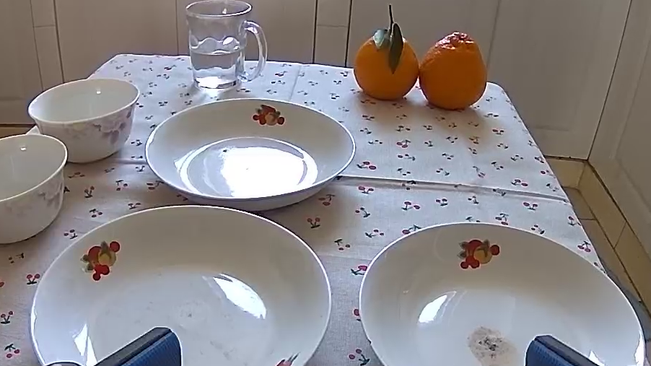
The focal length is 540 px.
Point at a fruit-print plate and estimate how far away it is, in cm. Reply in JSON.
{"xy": [455, 302], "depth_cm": 35.5}
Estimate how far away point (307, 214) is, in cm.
42.9
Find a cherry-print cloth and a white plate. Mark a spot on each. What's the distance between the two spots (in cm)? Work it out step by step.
Cherry-print cloth: at (423, 168), depth ~ 51.2 cm
White plate: at (255, 155), depth ~ 48.7 cm
Gap across the image ~ 15.7 cm
Depth gap = 51.2 - 48.7 = 2.5 cm
Straight-line distance = sqrt(gap across the image**2 + depth gap**2) = sqrt(15.7**2 + 2.5**2) = 15.9 cm
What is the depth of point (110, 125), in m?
0.439
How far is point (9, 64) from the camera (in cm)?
133.4
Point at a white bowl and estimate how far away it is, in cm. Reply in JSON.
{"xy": [10, 168], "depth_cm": 38.7}
